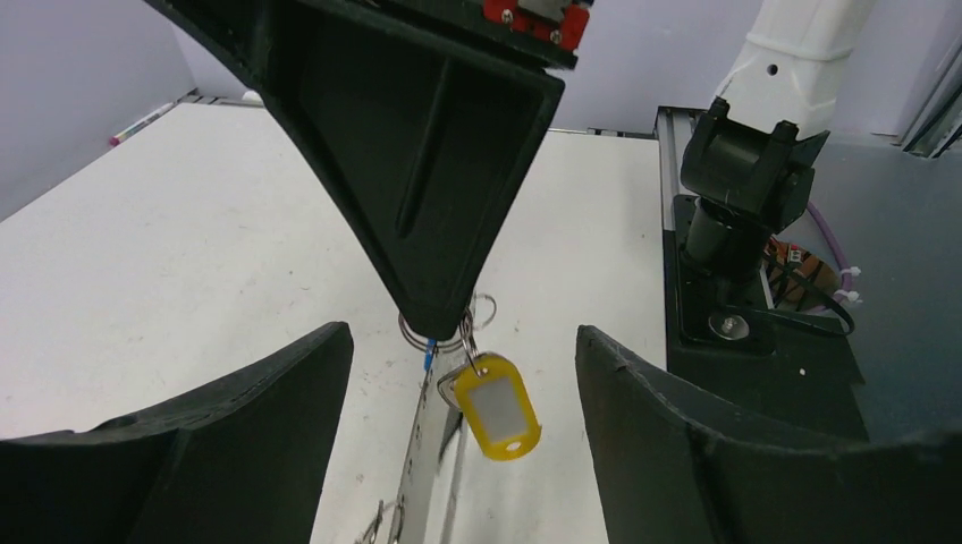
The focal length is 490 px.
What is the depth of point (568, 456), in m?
0.322
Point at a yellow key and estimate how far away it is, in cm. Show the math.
Pixel: (489, 385)
Endpoints: (466, 421), (527, 392)
Size in pixels = sqrt((527 - 466)^2 + (421 - 392)^2) = 68 px
Physical size: about 2.0 cm
Distance from the camera = focal length * physical size / size in pixels = 490 * 2.0 / 68 = 14.4 cm
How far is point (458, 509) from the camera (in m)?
0.299
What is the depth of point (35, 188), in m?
0.596
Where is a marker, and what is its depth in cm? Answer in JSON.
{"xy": [165, 108], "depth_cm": 75.0}
